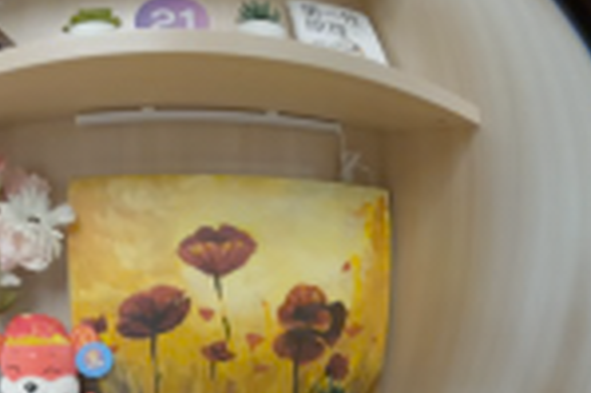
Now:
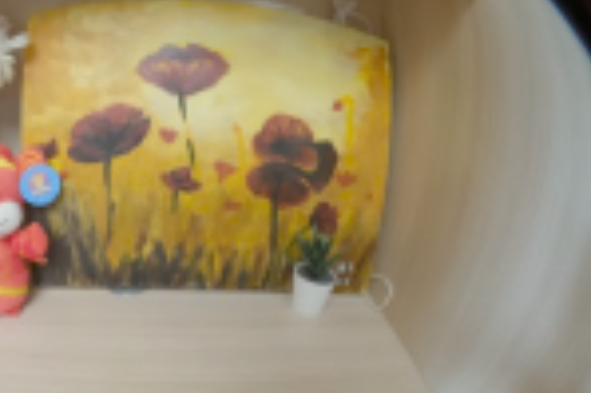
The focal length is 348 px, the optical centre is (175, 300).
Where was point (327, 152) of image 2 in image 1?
[338, 311]
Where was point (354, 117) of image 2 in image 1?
[360, 273]
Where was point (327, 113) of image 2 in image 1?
[337, 275]
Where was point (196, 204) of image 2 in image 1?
[231, 371]
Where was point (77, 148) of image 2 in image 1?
[125, 326]
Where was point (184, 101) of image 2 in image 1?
[219, 281]
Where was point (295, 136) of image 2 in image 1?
[312, 303]
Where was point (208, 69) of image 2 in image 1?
[238, 249]
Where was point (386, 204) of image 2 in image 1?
[388, 341]
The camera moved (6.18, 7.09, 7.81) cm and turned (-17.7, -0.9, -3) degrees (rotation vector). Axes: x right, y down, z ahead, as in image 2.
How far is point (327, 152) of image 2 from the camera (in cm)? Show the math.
Match in image 1: (338, 311)
Lens distortion: too large to triangulate
Depth ≈ 38.7 cm
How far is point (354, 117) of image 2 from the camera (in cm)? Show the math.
Match in image 1: (360, 273)
Lens distortion: too large to triangulate
Depth ≈ 36.2 cm
